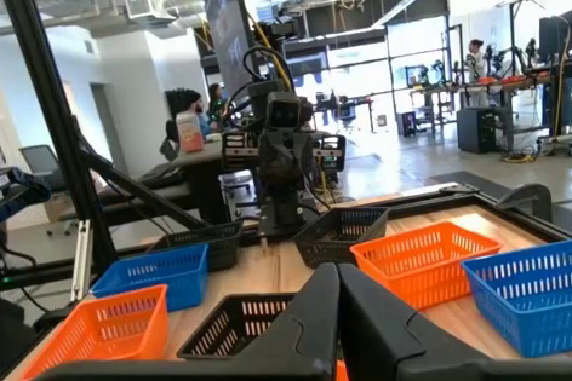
Input: From the wrist camera view, how far is the blue basket at (571, 288) from the fingertips? I need it in centimetres. Roughly is fine.
Output: roughly 44 centimetres
